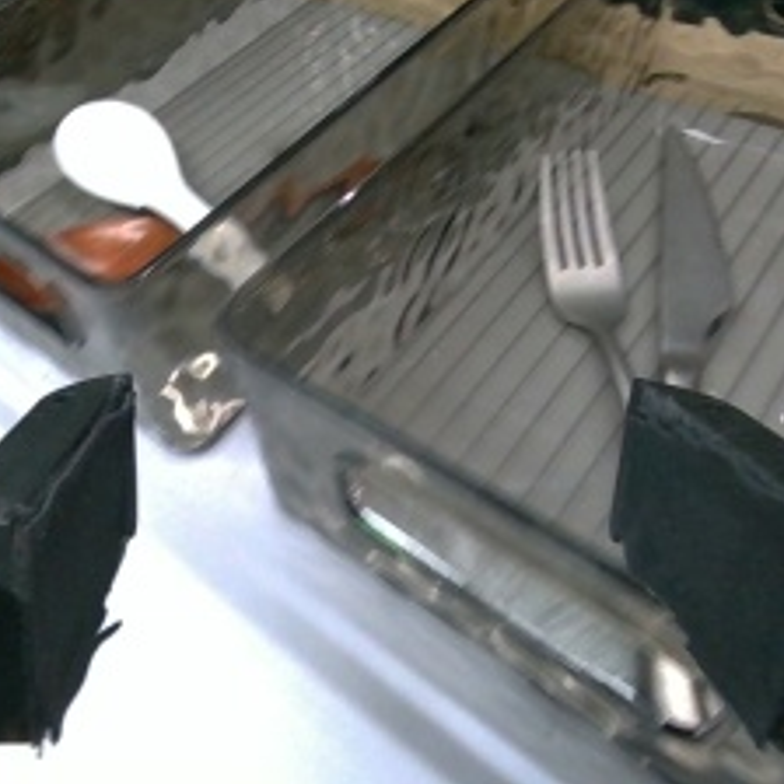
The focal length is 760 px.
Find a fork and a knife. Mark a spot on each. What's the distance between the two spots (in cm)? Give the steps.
Fork: pixel (582, 257), depth ≈ 25.7 cm
Knife: pixel (694, 306), depth ≈ 24.1 cm
Gap across the image ≈ 3.5 cm
Depth gap = 25.7 − 24.1 = 1.6 cm
Distance = √(gap across the image² + depth gap²) = √(3.5² + 1.6²) = 3.8 cm
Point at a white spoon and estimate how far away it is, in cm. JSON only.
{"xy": [113, 145], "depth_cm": 30.9}
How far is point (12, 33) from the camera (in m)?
0.301
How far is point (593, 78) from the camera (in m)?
0.276
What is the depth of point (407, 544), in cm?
16.8
